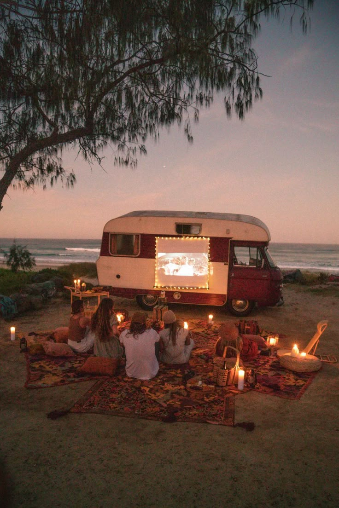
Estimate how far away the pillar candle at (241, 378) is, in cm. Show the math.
Edge pixels: (241, 368), (240, 390)
Real size: about 33.0 cm
Size in the image = sqrt((241 - 240)^2 + (390 - 368)^2) = 22 px
Focal length: about 370 px
Distance from the camera = focal length * real size / size in the image = 370 * 33.0 / 22 = 555.0 cm
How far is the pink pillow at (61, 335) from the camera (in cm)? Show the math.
Edge pixels: (61, 326), (61, 343)
Real size: about 33.3 cm
Size in the image = 343 - 326 = 17 px
Distance from the camera = focal length * real size / size in the image = 370 * 33.3 / 17 = 724.8 cm
